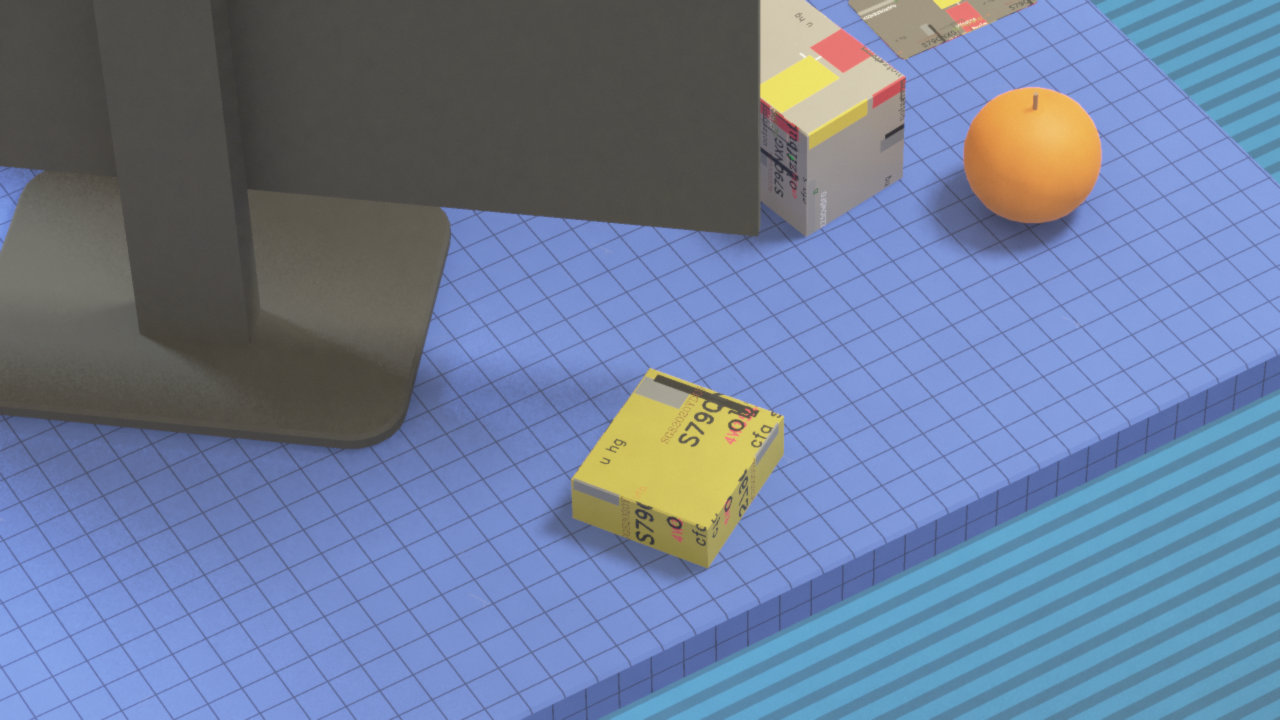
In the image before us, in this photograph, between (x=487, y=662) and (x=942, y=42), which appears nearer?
(x=487, y=662)

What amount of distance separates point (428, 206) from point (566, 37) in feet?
0.753

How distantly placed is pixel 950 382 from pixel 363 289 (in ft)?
0.959

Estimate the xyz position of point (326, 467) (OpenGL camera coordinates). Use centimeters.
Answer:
(-15.0, -5.1, -219.0)

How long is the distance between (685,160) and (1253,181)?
0.338 meters

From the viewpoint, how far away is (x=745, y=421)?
2166 mm

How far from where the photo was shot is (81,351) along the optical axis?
7.323ft

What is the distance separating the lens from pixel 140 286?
2215mm

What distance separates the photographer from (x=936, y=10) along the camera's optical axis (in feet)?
7.891

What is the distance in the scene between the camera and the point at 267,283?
2262 millimetres

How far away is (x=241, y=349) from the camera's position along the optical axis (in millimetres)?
2231

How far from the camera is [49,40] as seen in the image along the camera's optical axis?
2.142m

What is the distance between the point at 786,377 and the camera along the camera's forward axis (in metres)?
2.225

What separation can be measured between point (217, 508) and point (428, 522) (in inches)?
3.97

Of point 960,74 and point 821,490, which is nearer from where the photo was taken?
point 821,490

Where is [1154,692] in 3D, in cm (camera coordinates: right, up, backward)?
(34.5, -22.3, -308.1)
